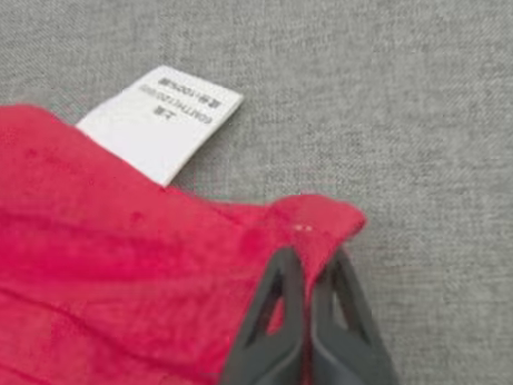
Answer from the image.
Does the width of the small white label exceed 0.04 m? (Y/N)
N
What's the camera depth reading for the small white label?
0.126 m
